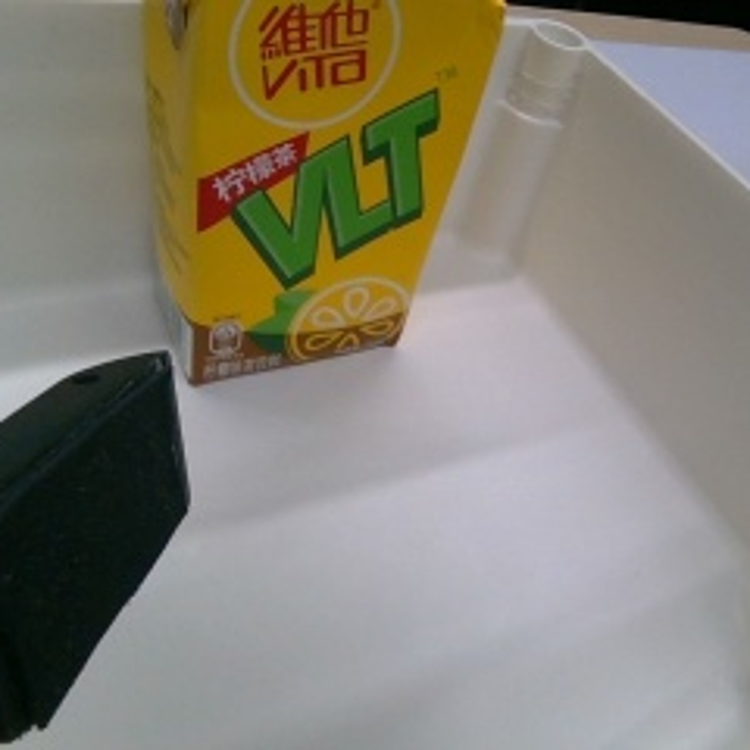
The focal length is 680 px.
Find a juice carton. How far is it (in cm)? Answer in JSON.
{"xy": [314, 95], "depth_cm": 13.7}
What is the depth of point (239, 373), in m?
0.187
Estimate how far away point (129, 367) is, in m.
0.086
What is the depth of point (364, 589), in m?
0.161
